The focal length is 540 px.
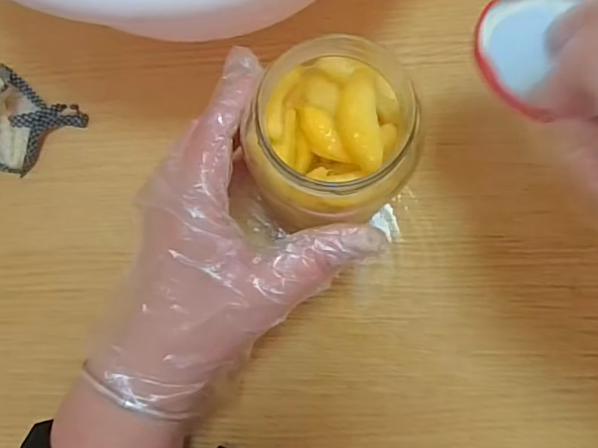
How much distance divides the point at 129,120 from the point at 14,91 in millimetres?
76

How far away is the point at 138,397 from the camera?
0.24 metres

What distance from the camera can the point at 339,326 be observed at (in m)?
0.33

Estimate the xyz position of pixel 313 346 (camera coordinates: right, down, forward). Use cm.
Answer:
(0.7, 7.3, 32.7)

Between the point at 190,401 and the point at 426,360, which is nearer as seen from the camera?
the point at 190,401

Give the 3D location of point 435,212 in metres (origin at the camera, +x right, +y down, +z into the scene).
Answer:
(0.081, -0.008, 0.336)

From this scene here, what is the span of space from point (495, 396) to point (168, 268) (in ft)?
0.67

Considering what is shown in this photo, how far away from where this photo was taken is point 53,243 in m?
0.34

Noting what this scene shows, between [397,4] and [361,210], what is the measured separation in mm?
171

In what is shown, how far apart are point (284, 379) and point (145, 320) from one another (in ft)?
0.37

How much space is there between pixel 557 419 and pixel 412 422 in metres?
0.08

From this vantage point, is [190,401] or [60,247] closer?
[190,401]

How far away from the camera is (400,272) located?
1.079ft

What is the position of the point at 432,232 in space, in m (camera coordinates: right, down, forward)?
(0.079, 0.004, 0.333)

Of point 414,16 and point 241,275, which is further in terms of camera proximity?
point 414,16

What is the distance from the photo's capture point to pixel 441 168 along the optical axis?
340 millimetres

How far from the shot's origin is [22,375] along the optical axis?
33.3 centimetres

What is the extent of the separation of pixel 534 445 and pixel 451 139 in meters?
0.18

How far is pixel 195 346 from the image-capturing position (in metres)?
0.24

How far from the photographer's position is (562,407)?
322mm

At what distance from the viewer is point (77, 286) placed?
13.33 inches
